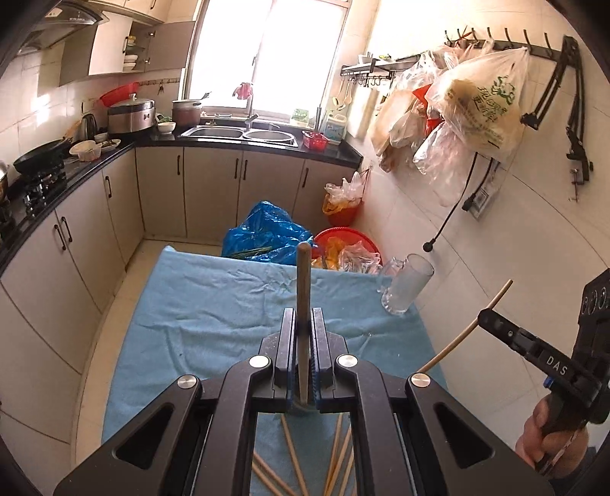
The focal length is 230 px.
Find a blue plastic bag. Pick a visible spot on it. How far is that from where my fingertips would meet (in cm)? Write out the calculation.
Where the fingertips would meet: at (303, 315), depth ≈ 13.1 cm
Blue plastic bag: at (267, 226), depth ≈ 93.4 cm
Ahead = object depth - fingertip depth = 93.4 - 13.1 = 80.3 cm
Right of the fingertips ≈ -14.3 cm
Down from the fingertips ≈ -14.8 cm
Distance = sqrt(ahead^2 + right^2 + down^2) = sqrt(80.3^2 + (-14.3)^2 + (-14.8)^2) = 82.9 cm
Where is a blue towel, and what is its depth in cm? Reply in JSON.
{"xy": [204, 314], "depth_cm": 45.0}
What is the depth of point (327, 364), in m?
0.08
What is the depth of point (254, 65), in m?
1.35
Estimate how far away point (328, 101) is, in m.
1.50
